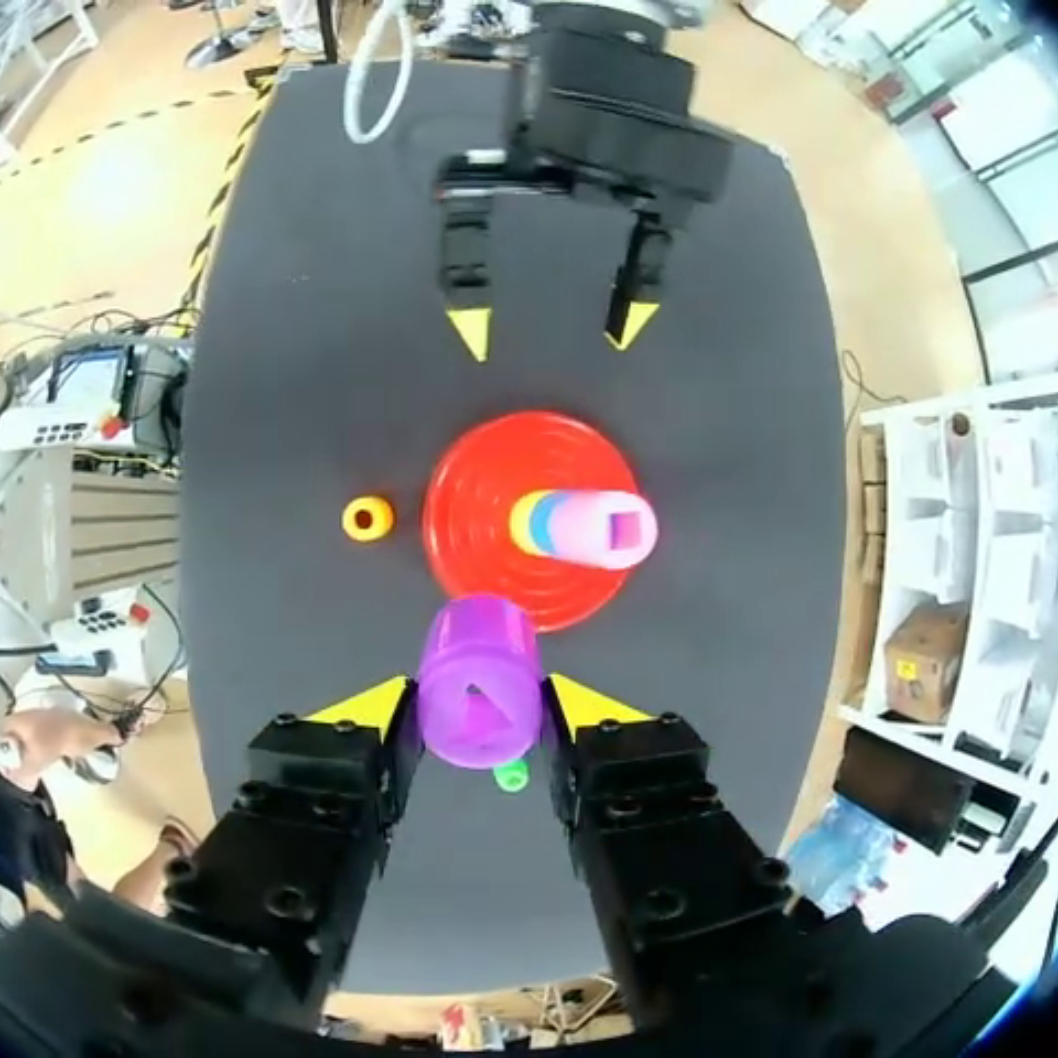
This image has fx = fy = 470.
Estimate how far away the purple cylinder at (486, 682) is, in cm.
10.8
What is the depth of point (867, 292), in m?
1.236
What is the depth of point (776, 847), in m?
0.407
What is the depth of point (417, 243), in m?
0.351
